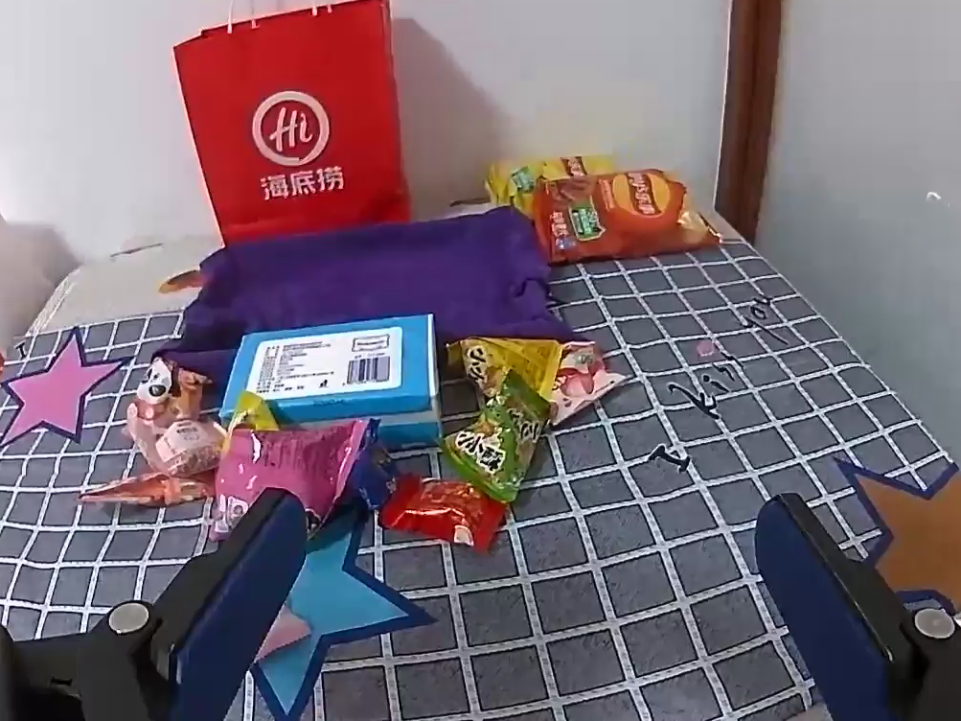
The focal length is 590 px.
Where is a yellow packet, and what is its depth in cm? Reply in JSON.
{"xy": [485, 359], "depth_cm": 42.3}
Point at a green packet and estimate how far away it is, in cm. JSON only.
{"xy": [491, 453], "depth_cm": 37.1}
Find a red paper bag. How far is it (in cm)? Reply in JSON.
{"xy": [288, 99], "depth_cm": 53.6}
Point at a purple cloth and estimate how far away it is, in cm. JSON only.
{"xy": [474, 272], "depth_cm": 58.7}
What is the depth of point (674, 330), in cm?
52.0
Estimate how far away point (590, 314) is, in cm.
53.9
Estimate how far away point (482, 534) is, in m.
0.340
